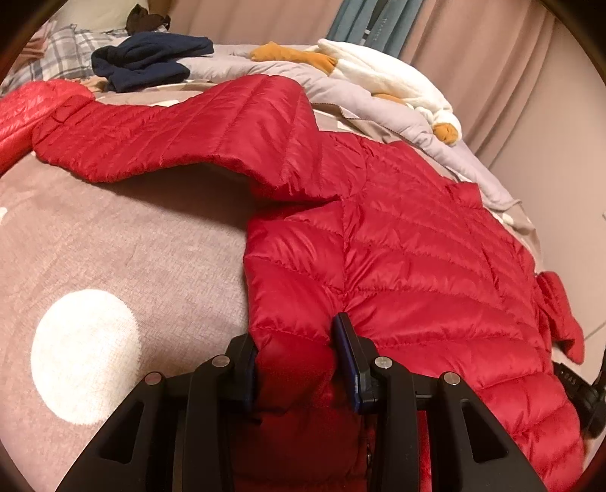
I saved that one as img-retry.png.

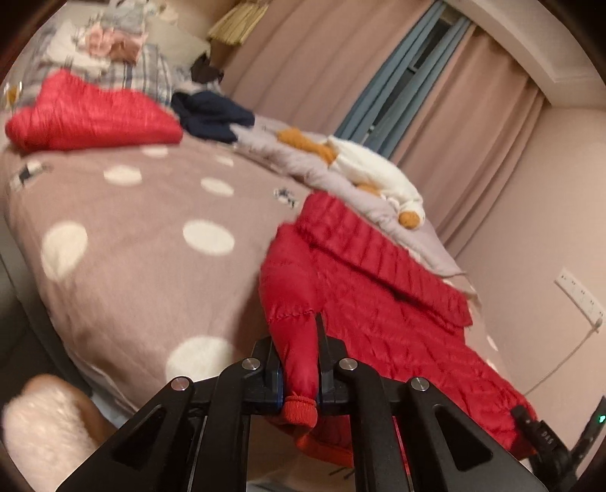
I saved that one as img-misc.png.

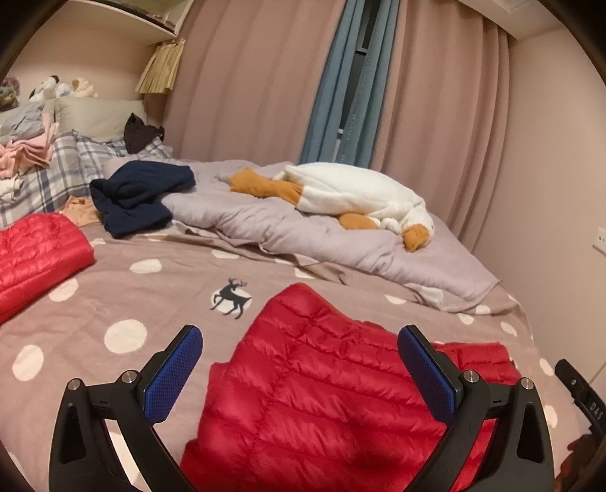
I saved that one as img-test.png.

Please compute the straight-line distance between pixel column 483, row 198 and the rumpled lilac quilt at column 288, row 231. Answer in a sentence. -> The segment joining pixel column 483, row 198 and the rumpled lilac quilt at column 288, row 231 has a length of 130.3 cm.
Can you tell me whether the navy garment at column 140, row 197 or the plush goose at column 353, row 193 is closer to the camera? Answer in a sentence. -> Comparing how far the navy garment at column 140, row 197 and the plush goose at column 353, row 193 are from the camera, the nearer is the navy garment.
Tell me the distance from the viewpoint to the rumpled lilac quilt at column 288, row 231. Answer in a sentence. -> The range from the camera to the rumpled lilac quilt at column 288, row 231 is 50.7 cm.
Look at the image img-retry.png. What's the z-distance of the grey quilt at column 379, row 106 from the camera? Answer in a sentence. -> Seen from the camera, the grey quilt at column 379, row 106 lies at a depth of 36.2 cm.
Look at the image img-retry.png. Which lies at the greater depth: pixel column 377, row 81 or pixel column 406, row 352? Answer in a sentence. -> Of pixel column 377, row 81 and pixel column 406, row 352, the one with the larger depth is pixel column 377, row 81.
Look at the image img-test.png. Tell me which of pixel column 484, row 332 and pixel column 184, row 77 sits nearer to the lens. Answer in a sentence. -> When pixel column 484, row 332 and pixel column 184, row 77 are compared by distance to the camera, the closer is pixel column 484, row 332.
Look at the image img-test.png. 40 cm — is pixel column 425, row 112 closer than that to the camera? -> nope
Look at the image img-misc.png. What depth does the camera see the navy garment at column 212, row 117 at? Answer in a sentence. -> The navy garment at column 212, row 117 lies at roughly 61.6 cm from the camera.
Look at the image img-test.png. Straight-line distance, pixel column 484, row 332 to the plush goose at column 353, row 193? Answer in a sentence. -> The distance separating pixel column 484, row 332 and the plush goose at column 353, row 193 is roughly 51.6 cm.
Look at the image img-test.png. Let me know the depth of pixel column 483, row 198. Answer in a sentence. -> The distance from the camera to pixel column 483, row 198 is 107.5 cm.
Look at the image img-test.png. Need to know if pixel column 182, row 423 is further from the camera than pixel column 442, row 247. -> nope
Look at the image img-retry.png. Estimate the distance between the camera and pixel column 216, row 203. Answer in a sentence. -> The estimated depth of pixel column 216, row 203 from the camera is 14.5 cm.
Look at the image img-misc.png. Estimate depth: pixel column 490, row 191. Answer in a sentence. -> From the lens, pixel column 490, row 191 is about 120.1 cm away.
